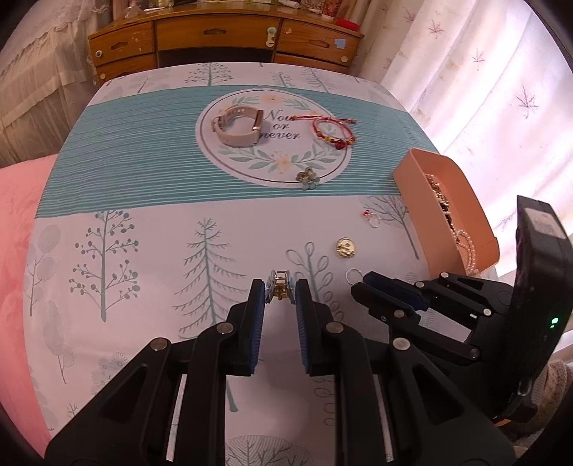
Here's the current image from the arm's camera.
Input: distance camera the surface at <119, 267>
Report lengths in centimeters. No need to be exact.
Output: 15 centimeters
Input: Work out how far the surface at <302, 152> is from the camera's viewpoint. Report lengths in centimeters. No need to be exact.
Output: 25 centimeters
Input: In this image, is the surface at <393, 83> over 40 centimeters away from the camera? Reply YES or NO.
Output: YES
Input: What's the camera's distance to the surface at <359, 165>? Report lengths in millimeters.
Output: 264 millimeters
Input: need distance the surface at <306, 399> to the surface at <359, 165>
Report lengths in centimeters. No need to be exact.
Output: 26 centimeters
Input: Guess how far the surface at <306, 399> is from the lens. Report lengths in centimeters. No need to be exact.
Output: 13 centimeters
